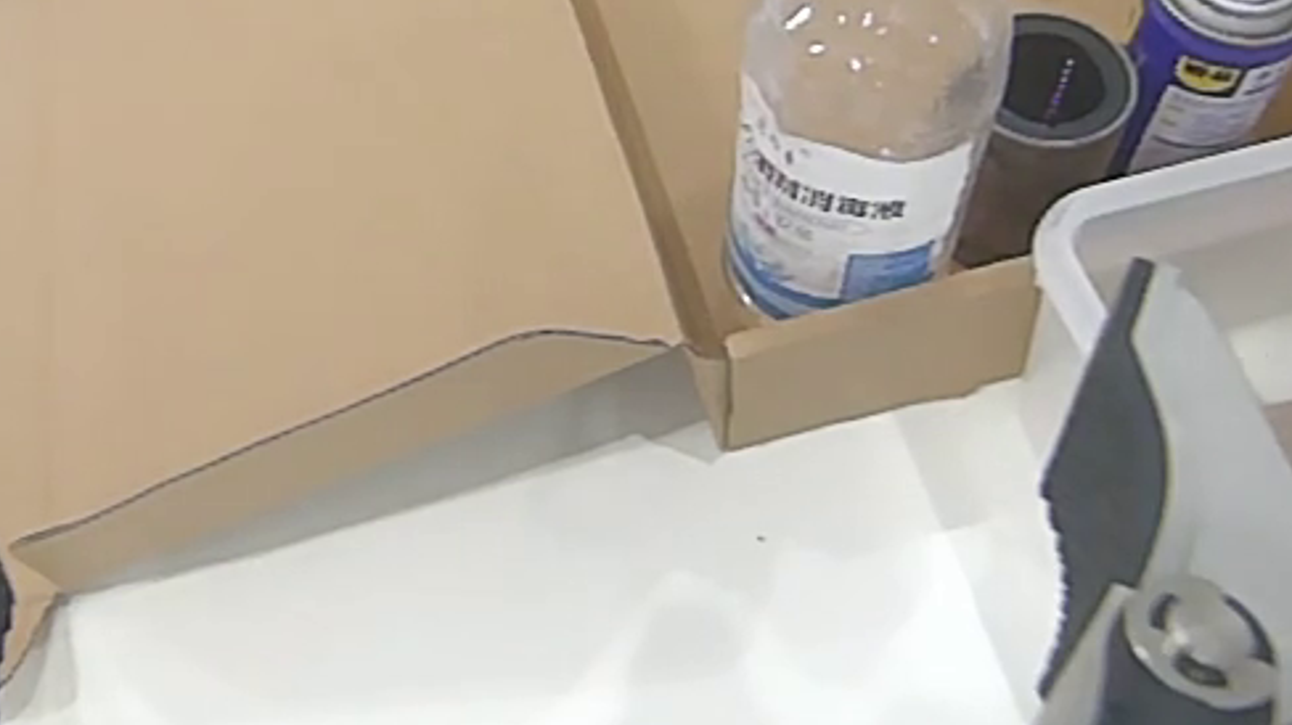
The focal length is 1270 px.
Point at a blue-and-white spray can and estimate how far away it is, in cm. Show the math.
Location: (1227, 14)
Edges: (1142, 11), (1282, 81)
Apparent size = √((1282 − 1142)² + (81 − 11)²) = 157 px
Physical size ≈ 4.1 cm
Depth = focal length × physical size / apparent size = 1270 × 4.1 / 157 = 33.2 cm
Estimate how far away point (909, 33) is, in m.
0.280
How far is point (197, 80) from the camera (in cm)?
46.4
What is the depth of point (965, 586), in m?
0.355
